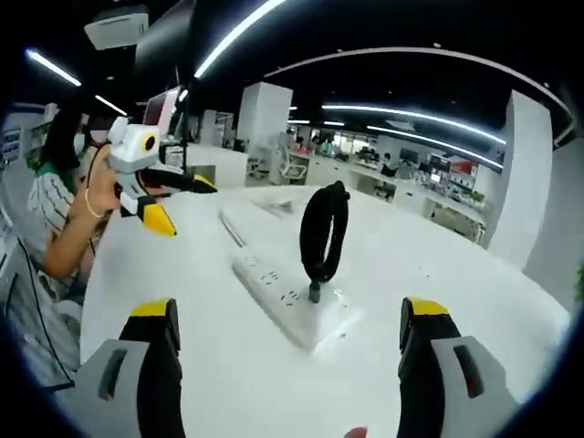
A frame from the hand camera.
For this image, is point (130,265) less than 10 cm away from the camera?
no
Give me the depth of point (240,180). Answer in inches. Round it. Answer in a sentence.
In this image, the depth of point (240,180) is roughly 91 in.
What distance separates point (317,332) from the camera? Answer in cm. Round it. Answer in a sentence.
Seen from the camera, point (317,332) lies at a depth of 19 cm.
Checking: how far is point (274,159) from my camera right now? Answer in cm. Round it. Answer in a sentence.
The range from the camera to point (274,159) is 407 cm.
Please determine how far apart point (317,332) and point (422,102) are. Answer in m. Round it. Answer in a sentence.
As the crow flies, point (317,332) to point (422,102) is 4.84 m.
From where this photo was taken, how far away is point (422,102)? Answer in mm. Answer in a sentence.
Looking through the camera, point (422,102) is about 2961 mm away.
